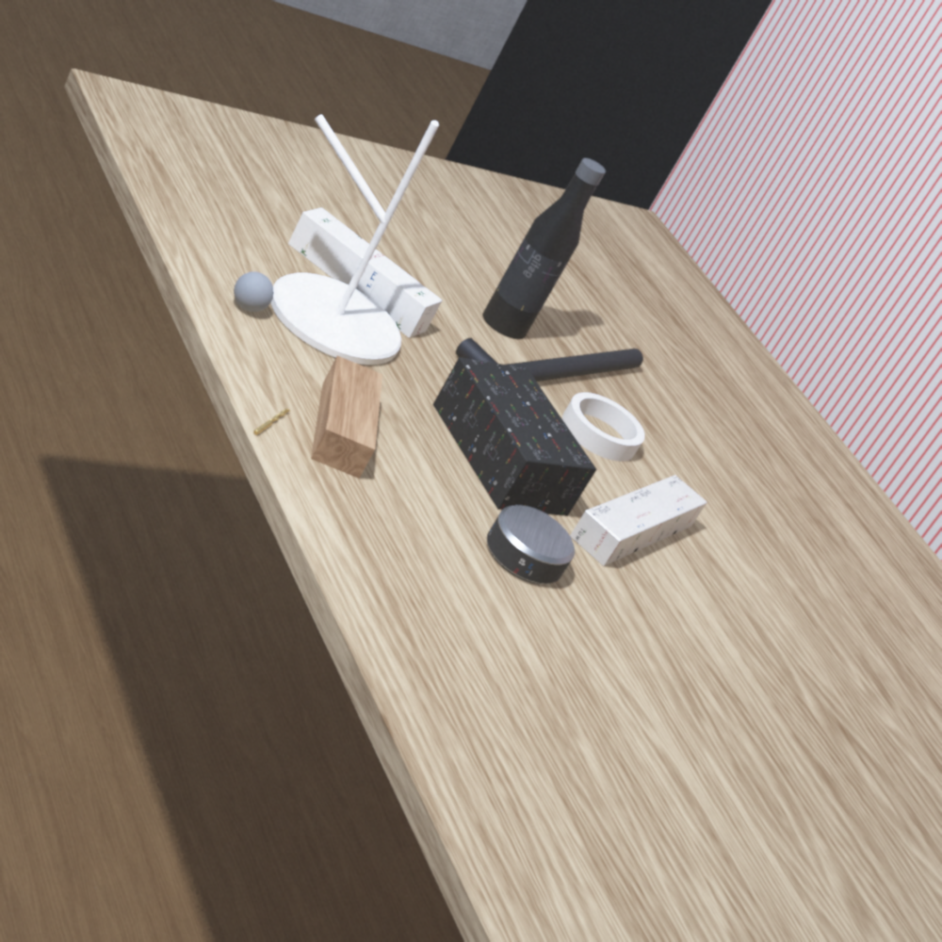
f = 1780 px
Estimate the camera's range to the surface at x=733, y=755. Give it in centimetres. Digits only.
Answer: 167
How far apart, point to point, are the can located at x=530, y=544 and the bottle located at x=542, y=257? Give it in centimetres. Digits only.
Answer: 49
distance camera the bottle located at x=542, y=257
Give it in centimetres. Digits only.
Answer: 210
Let me know the depth of the box located at x=513, y=437. Give it in centimetres. Digits only.
Answer: 182
